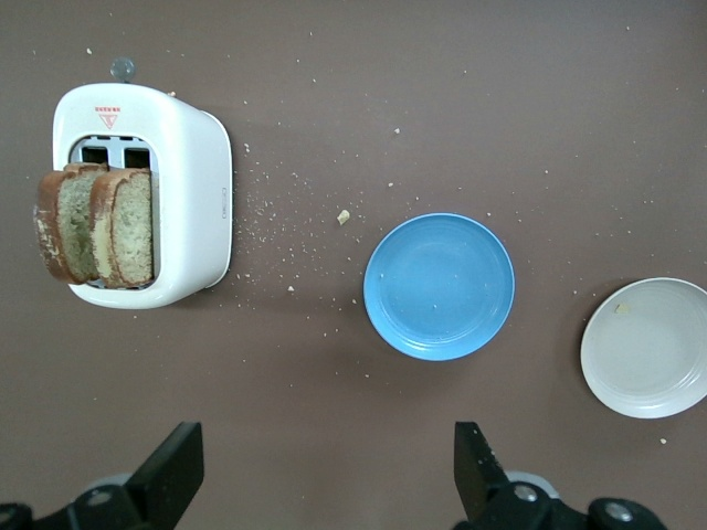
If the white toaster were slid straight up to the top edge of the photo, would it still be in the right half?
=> no
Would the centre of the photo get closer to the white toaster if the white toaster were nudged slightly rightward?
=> yes
